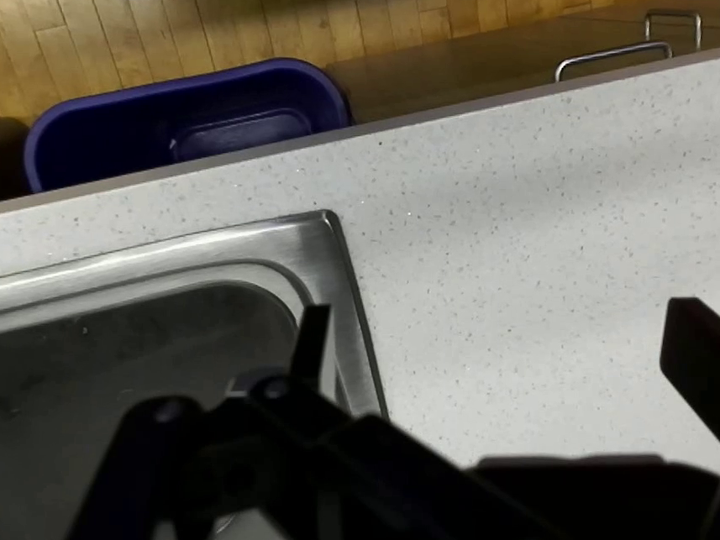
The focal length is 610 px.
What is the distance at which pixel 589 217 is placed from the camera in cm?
43.8

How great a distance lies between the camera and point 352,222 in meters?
0.42

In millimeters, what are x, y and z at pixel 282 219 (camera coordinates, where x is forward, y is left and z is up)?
(412, 51, 34)

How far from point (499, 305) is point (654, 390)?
0.17 m

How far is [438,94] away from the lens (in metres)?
0.80

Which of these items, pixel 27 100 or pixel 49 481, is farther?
pixel 27 100

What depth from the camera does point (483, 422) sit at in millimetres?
501

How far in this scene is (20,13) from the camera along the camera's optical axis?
1.08 meters

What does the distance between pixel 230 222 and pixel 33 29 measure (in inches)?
36.69

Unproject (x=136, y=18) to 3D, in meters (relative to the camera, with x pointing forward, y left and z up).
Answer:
(1.107, 0.400, 0.451)

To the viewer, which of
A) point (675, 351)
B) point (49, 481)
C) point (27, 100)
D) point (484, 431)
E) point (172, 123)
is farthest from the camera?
point (27, 100)

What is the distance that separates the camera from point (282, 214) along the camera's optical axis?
411 mm

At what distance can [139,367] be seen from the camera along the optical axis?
1.931ft

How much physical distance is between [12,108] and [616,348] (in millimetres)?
1130

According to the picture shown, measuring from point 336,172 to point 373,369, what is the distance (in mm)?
156

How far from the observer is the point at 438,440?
503 millimetres

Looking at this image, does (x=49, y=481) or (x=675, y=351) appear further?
(x=49, y=481)

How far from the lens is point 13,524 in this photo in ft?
2.07

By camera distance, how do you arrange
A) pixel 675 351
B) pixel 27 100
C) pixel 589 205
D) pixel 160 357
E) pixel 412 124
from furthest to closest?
pixel 27 100, pixel 160 357, pixel 589 205, pixel 412 124, pixel 675 351

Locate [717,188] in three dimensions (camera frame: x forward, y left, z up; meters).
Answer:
(0.441, -0.263, 0.060)

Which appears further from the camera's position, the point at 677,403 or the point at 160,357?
the point at 160,357

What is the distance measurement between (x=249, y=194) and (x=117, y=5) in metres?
0.88

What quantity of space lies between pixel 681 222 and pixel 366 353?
255mm
